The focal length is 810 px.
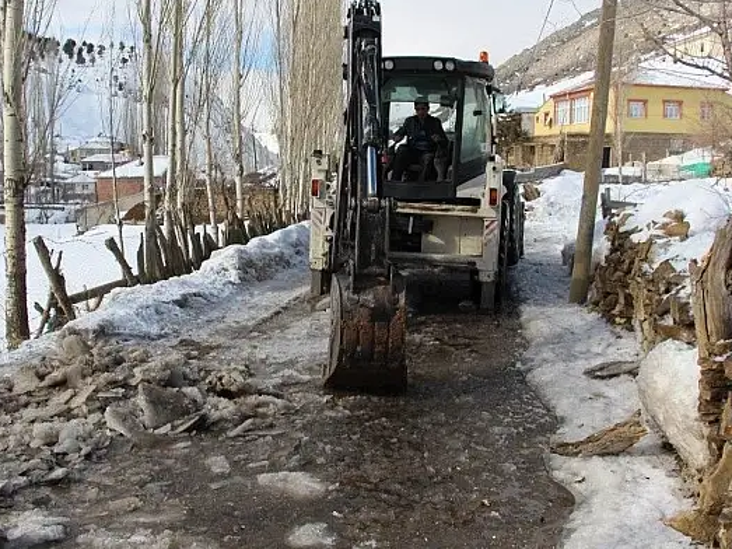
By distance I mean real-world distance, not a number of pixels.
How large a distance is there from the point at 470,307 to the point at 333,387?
12.6 ft

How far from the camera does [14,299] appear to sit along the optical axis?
904 centimetres

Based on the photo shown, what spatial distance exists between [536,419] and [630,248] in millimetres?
3342

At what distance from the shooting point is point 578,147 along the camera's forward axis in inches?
1809

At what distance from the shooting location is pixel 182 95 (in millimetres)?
16659

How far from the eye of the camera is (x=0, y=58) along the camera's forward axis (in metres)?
9.32

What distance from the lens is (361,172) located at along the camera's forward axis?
664cm

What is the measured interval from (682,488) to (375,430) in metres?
1.99

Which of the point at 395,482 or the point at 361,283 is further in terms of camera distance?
the point at 361,283

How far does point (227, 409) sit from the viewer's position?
5.83 metres

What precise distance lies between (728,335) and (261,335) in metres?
5.08

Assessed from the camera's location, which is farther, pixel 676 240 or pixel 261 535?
pixel 676 240

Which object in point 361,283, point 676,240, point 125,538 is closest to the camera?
point 125,538

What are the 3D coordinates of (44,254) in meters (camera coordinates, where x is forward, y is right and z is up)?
(10.09, -4.06, 0.26)

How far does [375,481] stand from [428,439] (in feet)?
2.64

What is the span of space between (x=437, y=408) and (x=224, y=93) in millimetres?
17975

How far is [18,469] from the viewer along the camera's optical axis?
475cm

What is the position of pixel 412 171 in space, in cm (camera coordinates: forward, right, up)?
(1000, 56, 126)

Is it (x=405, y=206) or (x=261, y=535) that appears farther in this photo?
(x=405, y=206)

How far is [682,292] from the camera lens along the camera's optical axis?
19.7ft

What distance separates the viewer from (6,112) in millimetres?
8638

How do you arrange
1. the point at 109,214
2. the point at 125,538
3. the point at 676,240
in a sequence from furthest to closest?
the point at 109,214
the point at 676,240
the point at 125,538

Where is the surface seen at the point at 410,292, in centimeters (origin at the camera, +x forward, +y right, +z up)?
(1084, 59, -23)
